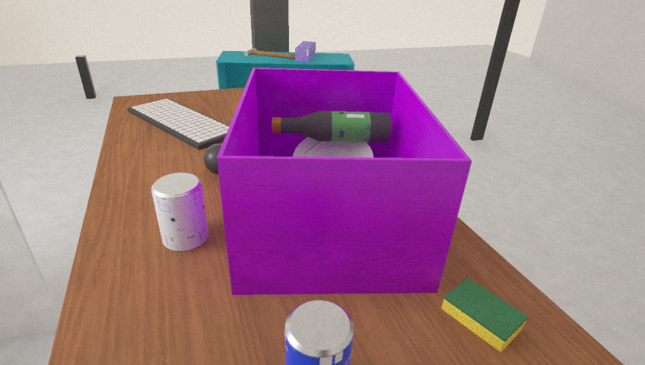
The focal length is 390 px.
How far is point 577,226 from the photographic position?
77.34 inches

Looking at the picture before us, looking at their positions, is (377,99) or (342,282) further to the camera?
(377,99)

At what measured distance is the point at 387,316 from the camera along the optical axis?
1.760ft

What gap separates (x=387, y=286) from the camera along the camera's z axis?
1.856 feet

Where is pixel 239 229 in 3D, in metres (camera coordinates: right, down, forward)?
(-0.106, 0.060, 0.501)

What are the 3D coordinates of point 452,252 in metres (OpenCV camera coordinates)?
(0.219, 0.118, 0.658)

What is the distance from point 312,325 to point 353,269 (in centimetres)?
18.2

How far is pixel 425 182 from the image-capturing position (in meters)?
0.478

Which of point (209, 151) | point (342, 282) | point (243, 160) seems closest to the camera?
point (243, 160)

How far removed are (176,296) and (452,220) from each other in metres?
0.396

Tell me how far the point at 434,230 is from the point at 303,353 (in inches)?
9.92

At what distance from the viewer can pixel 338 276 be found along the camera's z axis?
0.551 metres

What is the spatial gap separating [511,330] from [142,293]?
19.61 inches

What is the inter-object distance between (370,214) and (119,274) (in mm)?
388

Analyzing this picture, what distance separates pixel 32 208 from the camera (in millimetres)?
1916

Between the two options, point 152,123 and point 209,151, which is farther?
point 152,123

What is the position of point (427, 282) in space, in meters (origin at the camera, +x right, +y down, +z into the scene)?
(0.152, 0.145, 0.566)

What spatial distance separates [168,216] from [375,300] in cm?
33.3

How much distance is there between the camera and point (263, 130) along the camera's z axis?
2.807ft

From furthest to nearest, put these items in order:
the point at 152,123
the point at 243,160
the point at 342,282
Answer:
1. the point at 152,123
2. the point at 342,282
3. the point at 243,160

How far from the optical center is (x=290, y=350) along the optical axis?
364mm

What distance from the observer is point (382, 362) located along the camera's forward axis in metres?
0.476

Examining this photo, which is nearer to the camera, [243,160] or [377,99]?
[243,160]
